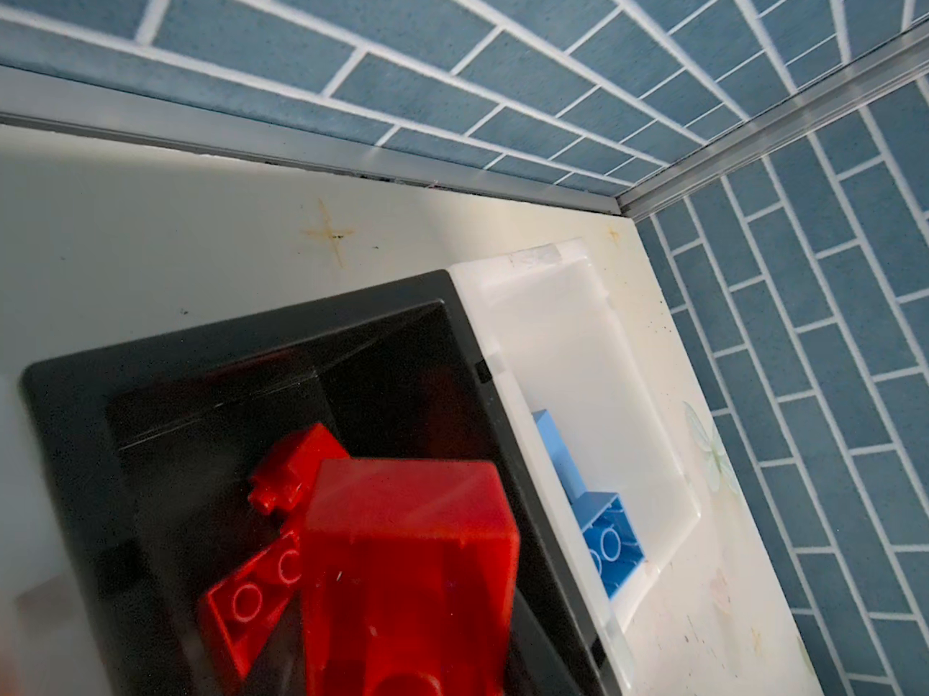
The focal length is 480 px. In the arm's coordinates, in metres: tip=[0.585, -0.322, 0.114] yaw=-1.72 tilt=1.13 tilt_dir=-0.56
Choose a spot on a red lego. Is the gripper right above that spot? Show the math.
Red lego: pixel (242, 603)
Spot straight below the gripper: (244, 595)
Error right in the picture ≈ 0.000 m
Error up in the picture ≈ -0.002 m
Picture right, in the arm's axes = (cos(yaw), sin(yaw)) = (cos(-1.72), sin(-1.72)) = (-0.149, -0.989)
Picture up, in the arm's axes = (-sin(yaw), cos(yaw)) = (0.989, -0.149)
Move = error right * picture right + error up * picture up = 0.000 * (-0.149, -0.989) + (-0.002) * (0.989, -0.149) = (-0.002, 0.000) m
Goal = tip + move = (0.585, -0.322) + (-0.002, 0.000) = (0.583, -0.322) m
Distance to move = sqrt((-0.002)^2 + 0.000^2) = 0.002 m
Lined up (within 0.02 m)? 0.002 < 0.02, so yes
